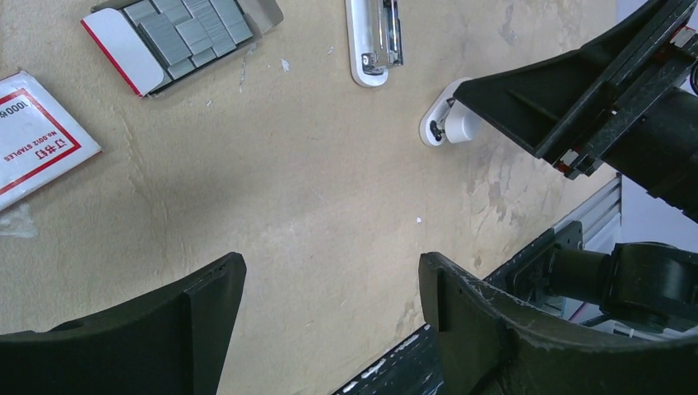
### How far is point (332, 354) to point (569, 369) (mm)? Number only.
228

### Is point (296, 127) farther from the camera than point (454, 324)? Return a boolean.
true

### Given point (497, 182) and point (332, 354), return the one closer to the camera.
point (332, 354)

### How much distance separates the camera from point (360, 373) (mm)? Number only.
276

